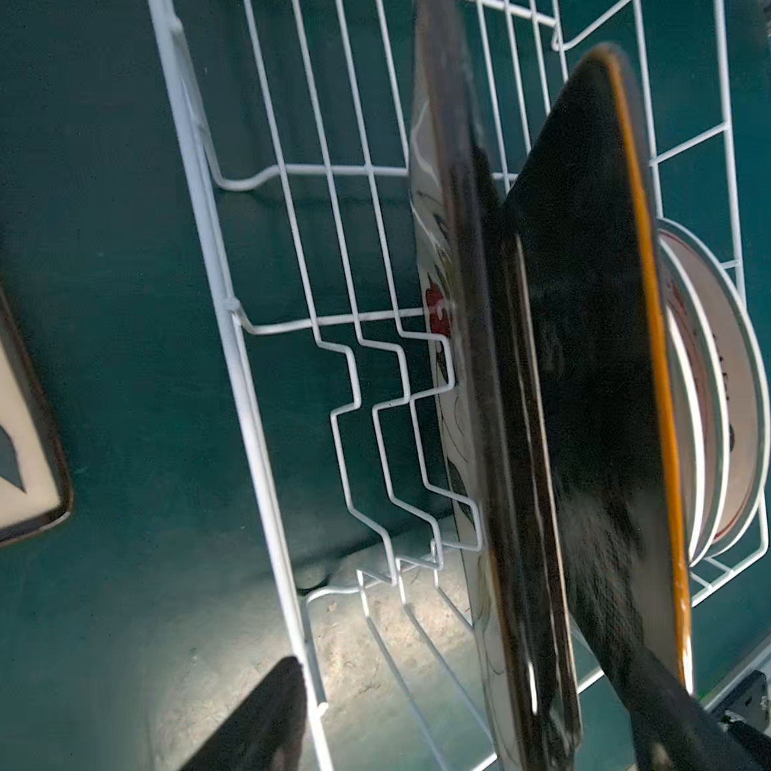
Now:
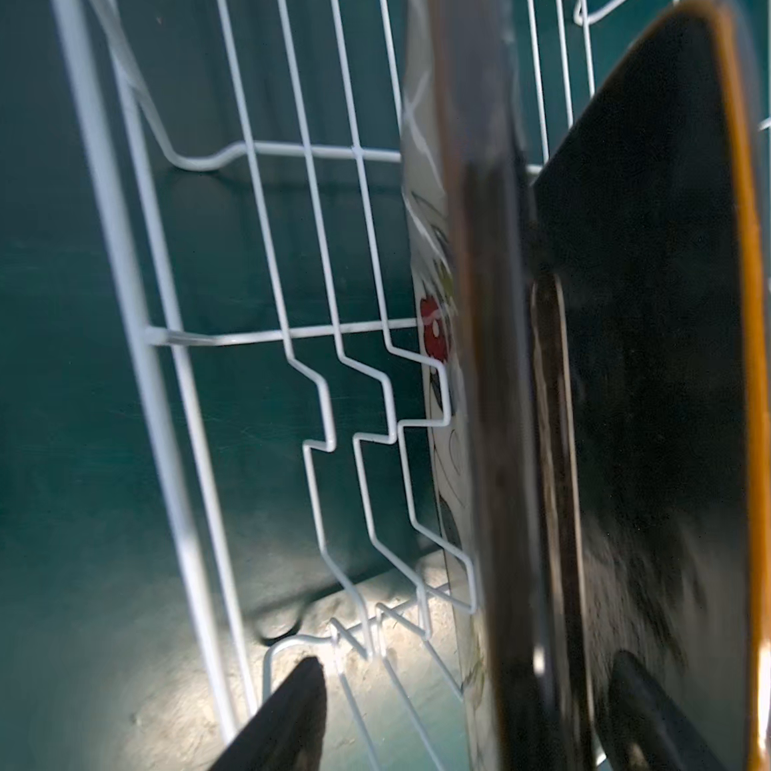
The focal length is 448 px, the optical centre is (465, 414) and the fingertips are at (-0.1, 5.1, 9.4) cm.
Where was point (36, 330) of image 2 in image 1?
[116, 323]
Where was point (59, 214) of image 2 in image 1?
[136, 229]
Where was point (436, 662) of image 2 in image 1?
[451, 608]
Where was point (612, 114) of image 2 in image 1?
[557, 134]
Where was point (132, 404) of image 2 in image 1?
[191, 382]
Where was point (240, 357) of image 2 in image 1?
[276, 344]
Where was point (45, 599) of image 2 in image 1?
[121, 546]
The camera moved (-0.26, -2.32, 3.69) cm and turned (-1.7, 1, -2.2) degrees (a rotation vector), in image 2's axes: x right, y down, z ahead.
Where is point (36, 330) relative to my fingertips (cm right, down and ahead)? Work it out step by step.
In image 1: (116, 323)
Lens distortion: small
Corrected for the turn = (116, 323) rotated by (1.7, -1, 2.2) degrees = (105, 294)
Shift in x = 105 − 36 = 69 px
Pixels from centre = 105 − 465 = -360 px
Depth = (focal length × move right − pixels from centre × move ahead) ÷ shift = (448 × (-0.26) − (-360) × 3.69) ÷ 69 = (-116.48 − (-1328.4)) ÷ 69 = 1211.92 ÷ 69 = 17.6 cm
Right of the camera = (x − centre x) × depth ÷ focal length = (36 − 465) × 17.6 ÷ 448 = -16.9 cm
Down from the camera = (y − centre y) × depth ÷ focal length = (330 − 414) × 17.6 ÷ 448 = -3.3 cm
From the fingertips = (right, down, depth) − fingertips = (-16.9, -3.3, 17.6) − (-0.1, 5.1, 9.4) = (-16.8, -8.4, 8.2) cm
Between the fingers? no
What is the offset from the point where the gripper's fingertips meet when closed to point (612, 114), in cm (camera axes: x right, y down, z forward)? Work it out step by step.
In image 1: (557, 134)
Lens distortion: small
Corrected for the turn = (557, 134) rotated by (1.7, -1, 2.2) degrees = (562, 120)
Shift in x = 562 − 612 = -50 px
Pixels from centre = 562 − 465 = 97 px
Depth = (focal length × move right − pixels from centre × move ahead) ÷ shift = (448 × (-0.26) − 97 × 3.69) ÷ (-50) = (-116.48 − 357.93) ÷ (-50) = -474.41 ÷ (-50) = 9.5 cm
Right of the camera ≈ 3.1 cm
Down from the camera ≈ -6.0 cm
From the fingertips = (right, down, depth) − fingertips = (3.1, -6.0, 9.5) − (-0.1, 5.1, 9.4) = (3.2, -11.1, 0.1) cm
Between the fingers? no
